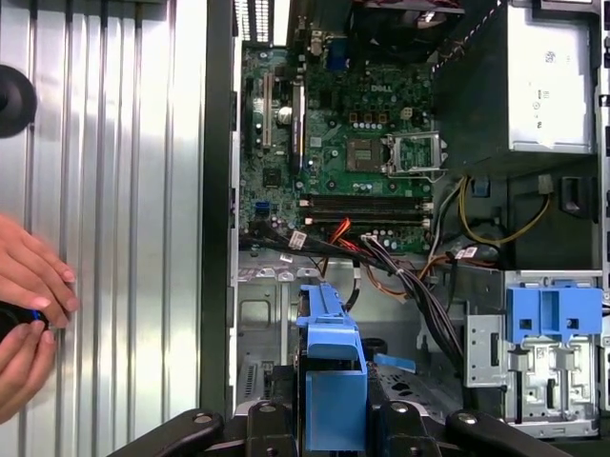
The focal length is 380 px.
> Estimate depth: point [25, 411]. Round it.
43 cm
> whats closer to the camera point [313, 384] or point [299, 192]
point [313, 384]
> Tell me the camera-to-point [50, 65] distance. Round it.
44 cm
